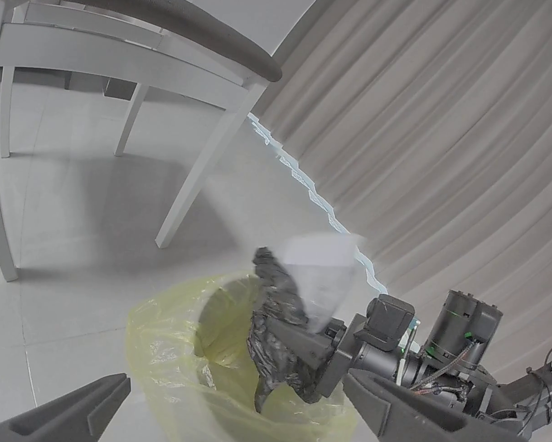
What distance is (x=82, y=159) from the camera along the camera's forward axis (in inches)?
20.89

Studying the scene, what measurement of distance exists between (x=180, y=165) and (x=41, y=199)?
50.4 cm

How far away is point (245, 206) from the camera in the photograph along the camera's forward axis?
0.922 m

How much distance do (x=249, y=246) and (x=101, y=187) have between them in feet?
1.561

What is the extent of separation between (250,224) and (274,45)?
1.837 m

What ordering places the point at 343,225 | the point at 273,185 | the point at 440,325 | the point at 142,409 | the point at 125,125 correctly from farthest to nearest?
the point at 343,225, the point at 273,185, the point at 125,125, the point at 142,409, the point at 440,325

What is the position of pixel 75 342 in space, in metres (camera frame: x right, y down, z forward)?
(-0.323, 0.189, 0.261)

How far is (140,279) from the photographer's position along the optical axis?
0.428 metres

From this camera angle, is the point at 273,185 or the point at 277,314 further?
the point at 273,185

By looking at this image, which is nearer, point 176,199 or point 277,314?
point 277,314

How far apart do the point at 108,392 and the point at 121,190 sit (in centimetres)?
63.0

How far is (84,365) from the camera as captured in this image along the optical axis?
0.248m

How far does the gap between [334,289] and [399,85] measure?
1624mm

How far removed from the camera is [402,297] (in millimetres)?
1232

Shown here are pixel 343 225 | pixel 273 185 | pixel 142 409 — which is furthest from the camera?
pixel 343 225

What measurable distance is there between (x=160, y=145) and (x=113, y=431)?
89.8 cm

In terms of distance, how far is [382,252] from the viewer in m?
1.389

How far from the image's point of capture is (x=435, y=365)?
0.170 metres

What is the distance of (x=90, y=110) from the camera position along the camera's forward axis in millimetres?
708

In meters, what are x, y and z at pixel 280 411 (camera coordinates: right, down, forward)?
(0.015, 0.228, 0.231)

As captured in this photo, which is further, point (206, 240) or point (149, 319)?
point (206, 240)

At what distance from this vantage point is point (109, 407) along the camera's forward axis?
0.178ft

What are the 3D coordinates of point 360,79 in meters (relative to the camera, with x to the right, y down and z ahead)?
(0.582, -0.948, 1.479)
